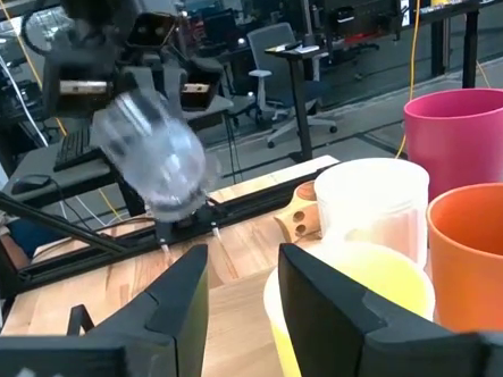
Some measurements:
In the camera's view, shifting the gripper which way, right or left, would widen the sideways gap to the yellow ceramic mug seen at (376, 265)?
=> left
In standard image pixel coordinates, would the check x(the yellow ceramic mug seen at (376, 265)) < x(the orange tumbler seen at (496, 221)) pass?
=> yes
